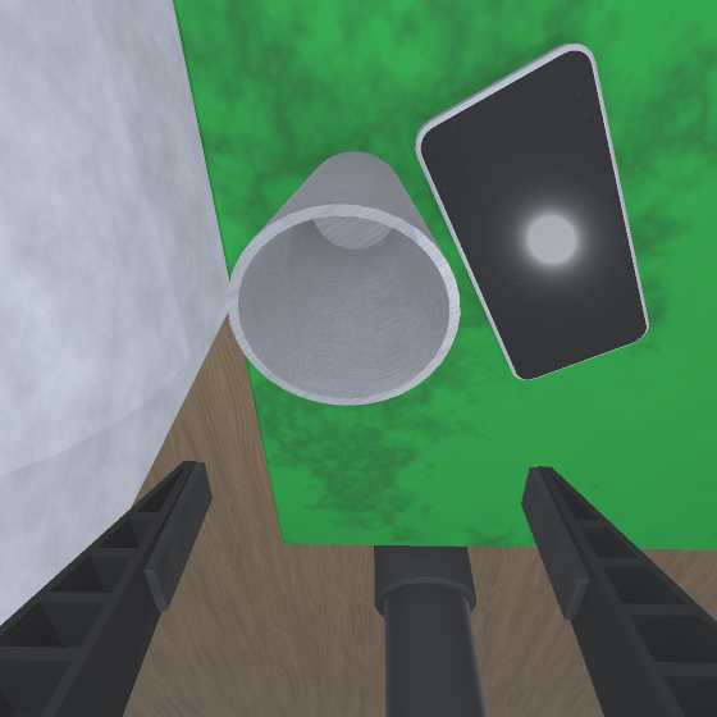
Along the tool axis, the phone sits beyond the tool tip by 13.5cm.
Along the tool axis, the spot at pixel (610,421) sits beyond the tool tip by 16.1cm.
Along the tool axis, the cup sits beyond the tool tip by 10.8cm.
Along the tool axis, the spot at pixel (128,348) sits beyond the tool tip by 29.5cm.
Along the tool axis, the spot at pixel (23,218) sits beyond the tool tip by 22.1cm.
